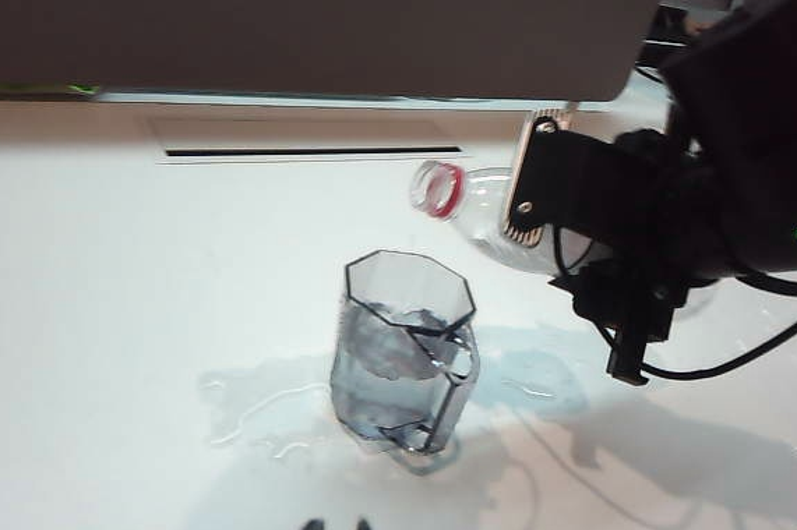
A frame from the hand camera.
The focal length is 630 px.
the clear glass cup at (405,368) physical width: 8 centimeters
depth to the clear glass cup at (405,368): 36 centimeters
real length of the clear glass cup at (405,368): 12 centimeters
